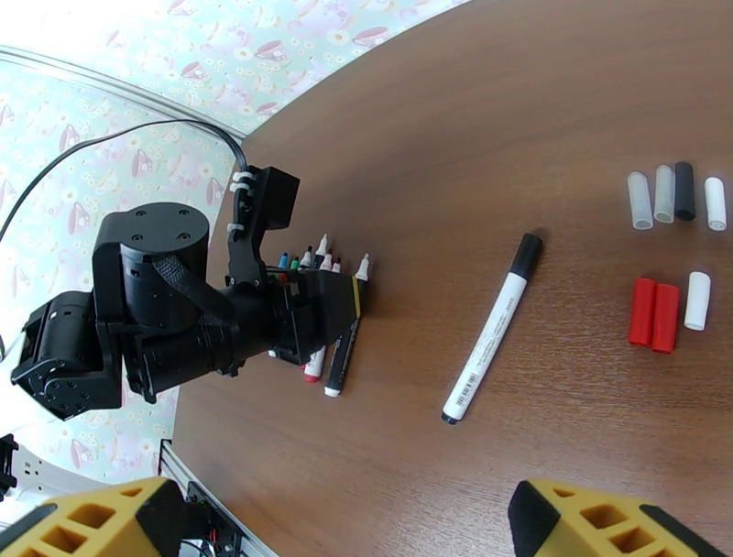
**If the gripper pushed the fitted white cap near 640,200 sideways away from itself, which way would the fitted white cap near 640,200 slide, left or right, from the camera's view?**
Right.

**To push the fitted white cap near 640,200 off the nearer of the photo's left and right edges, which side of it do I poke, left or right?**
Left.

